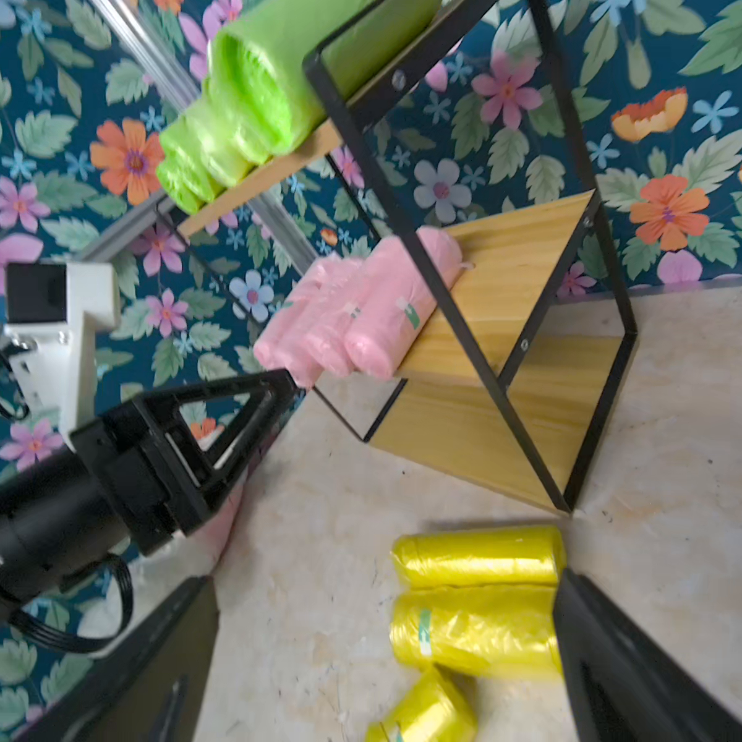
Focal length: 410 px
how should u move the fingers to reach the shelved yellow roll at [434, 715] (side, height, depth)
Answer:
4.0 cm right, 23.9 cm down, 9.0 cm forward
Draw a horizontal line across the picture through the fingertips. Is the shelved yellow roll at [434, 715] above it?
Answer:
no
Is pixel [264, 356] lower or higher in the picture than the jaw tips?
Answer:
higher
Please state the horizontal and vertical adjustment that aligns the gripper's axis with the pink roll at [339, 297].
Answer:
3.4 cm left, 3.2 cm down
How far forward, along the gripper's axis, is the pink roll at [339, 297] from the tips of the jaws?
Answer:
~29.9 cm
